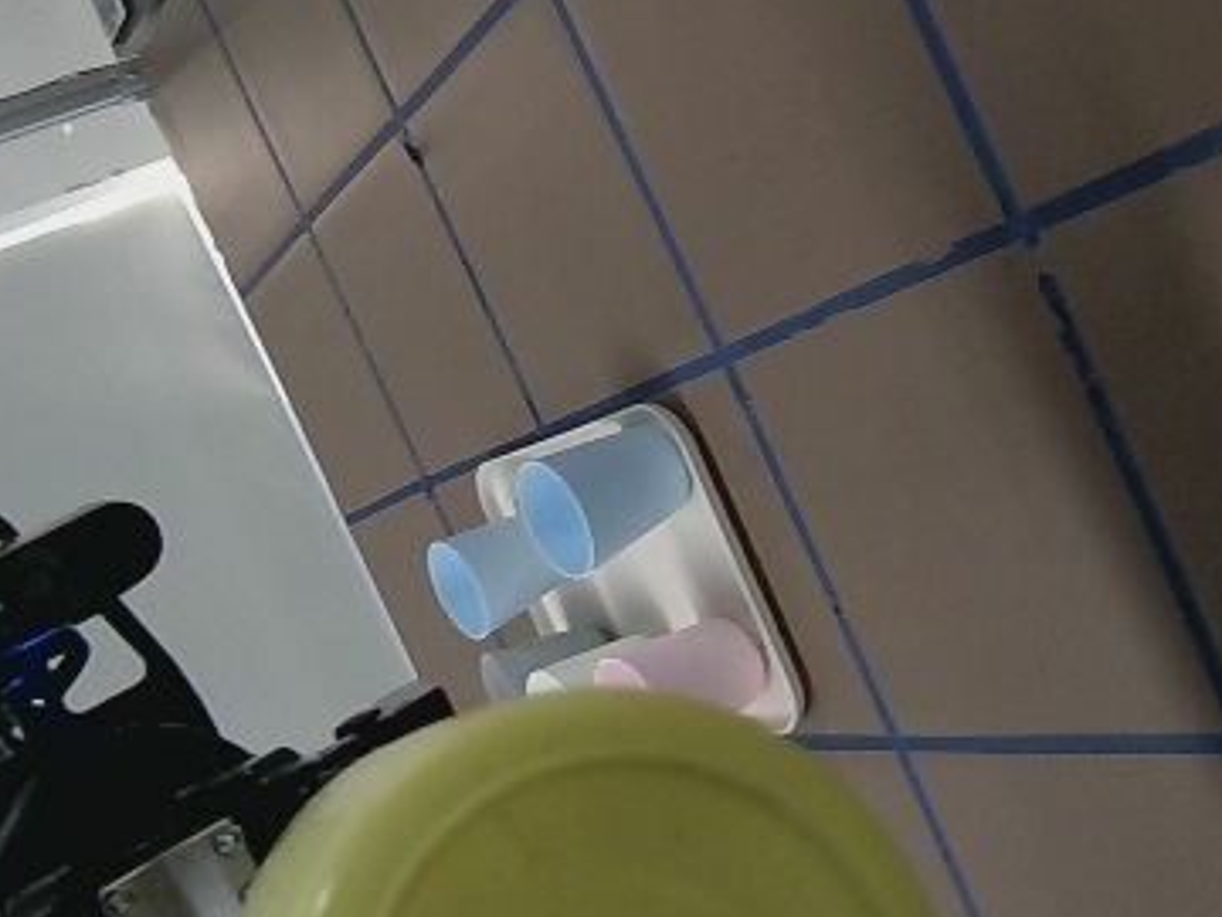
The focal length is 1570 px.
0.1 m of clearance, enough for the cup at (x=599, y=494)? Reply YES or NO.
YES
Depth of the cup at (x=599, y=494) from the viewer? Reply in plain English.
Somewhere near 0.919 m.
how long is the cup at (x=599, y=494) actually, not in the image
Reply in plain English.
0.103 m end to end.
